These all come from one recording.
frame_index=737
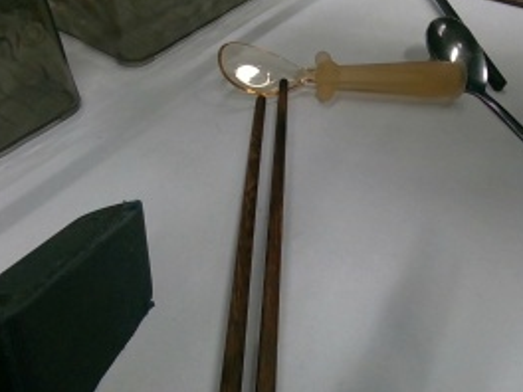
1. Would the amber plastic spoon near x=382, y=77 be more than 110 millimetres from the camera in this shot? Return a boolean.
true
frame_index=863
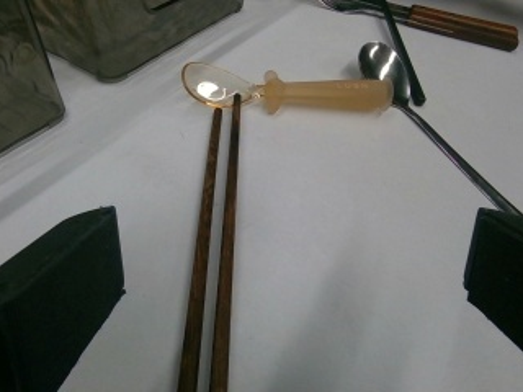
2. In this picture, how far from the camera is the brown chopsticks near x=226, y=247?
approximately 153 millimetres
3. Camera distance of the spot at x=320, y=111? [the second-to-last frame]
approximately 215 millimetres
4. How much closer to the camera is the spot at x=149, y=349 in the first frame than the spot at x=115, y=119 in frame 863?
55 millimetres
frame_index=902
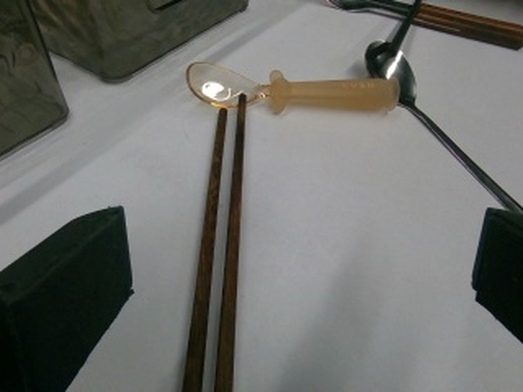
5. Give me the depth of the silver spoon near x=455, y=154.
approximately 211 millimetres
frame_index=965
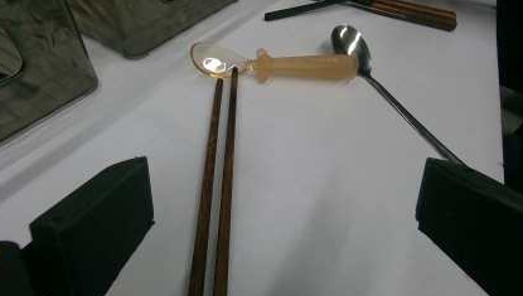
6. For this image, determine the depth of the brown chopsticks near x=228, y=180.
approximately 152 millimetres
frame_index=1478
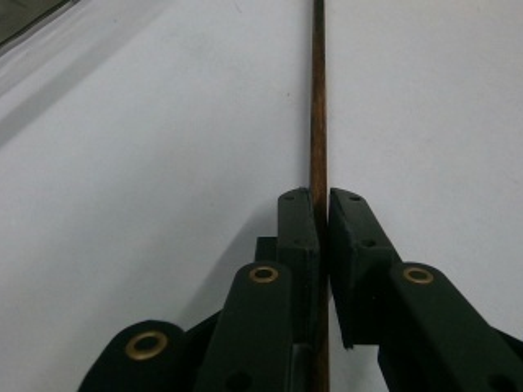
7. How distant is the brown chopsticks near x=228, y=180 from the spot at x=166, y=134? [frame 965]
approximately 52 millimetres
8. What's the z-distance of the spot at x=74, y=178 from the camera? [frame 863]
approximately 168 millimetres
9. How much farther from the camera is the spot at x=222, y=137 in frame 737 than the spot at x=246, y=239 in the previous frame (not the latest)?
64 millimetres
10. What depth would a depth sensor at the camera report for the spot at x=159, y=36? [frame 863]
approximately 226 millimetres
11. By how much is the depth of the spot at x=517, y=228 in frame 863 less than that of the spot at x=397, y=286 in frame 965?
56 millimetres
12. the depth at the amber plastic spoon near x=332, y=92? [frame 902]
approximately 215 millimetres
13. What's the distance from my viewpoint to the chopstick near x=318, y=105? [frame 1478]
approximately 133 millimetres
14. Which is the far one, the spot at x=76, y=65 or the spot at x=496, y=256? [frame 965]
the spot at x=76, y=65
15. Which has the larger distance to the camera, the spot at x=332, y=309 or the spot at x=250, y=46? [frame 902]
the spot at x=250, y=46
